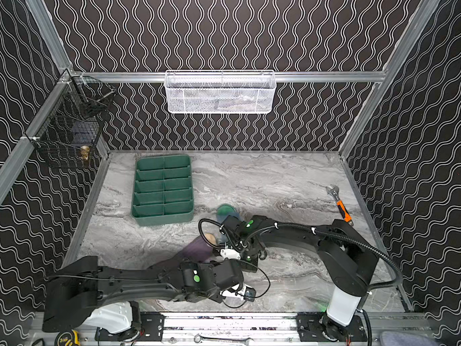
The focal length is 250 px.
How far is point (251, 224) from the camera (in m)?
0.670
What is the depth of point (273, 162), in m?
1.194
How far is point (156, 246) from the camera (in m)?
0.930
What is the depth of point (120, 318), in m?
0.594
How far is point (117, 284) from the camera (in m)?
0.457
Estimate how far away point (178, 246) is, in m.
0.928
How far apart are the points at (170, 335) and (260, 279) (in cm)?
33.6
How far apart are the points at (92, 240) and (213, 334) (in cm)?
54.6
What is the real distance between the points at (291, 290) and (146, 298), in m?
0.537
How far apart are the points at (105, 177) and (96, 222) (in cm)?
23.0
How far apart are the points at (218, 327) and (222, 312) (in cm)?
4.3
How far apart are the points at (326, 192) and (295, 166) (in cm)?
18.0
